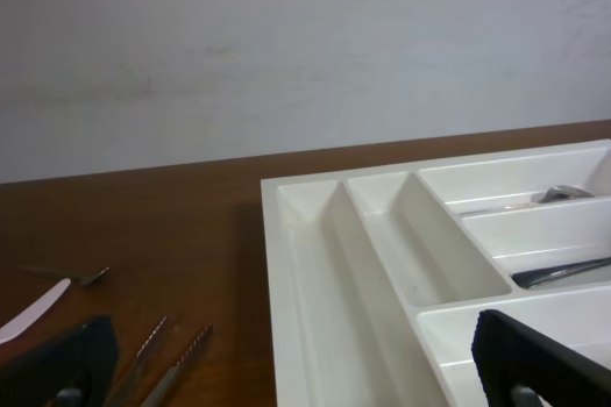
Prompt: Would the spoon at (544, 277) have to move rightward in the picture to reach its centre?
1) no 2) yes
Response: 1

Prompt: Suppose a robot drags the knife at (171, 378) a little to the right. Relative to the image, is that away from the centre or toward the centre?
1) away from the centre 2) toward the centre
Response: 2

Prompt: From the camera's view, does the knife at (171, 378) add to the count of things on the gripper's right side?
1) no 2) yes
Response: 1

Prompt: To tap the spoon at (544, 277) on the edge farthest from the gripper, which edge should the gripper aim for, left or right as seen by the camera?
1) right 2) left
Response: 1

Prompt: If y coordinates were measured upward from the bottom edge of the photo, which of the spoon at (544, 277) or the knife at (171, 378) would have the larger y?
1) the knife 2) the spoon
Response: 2

